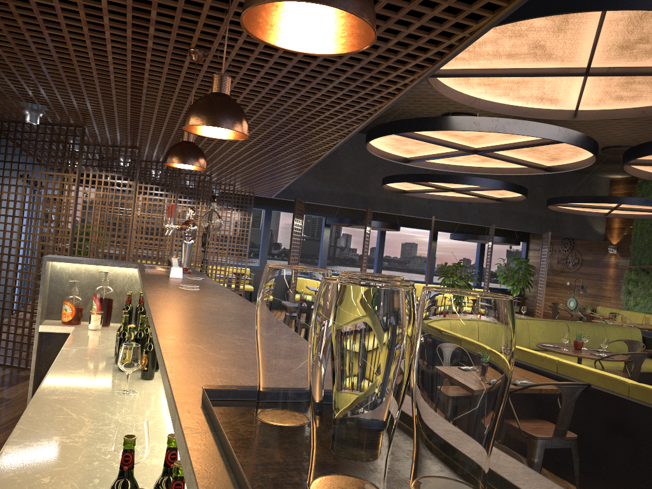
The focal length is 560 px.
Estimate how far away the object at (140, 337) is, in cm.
296.6
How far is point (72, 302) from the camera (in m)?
3.861
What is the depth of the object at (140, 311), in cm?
393.4
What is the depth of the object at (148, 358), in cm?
267.5
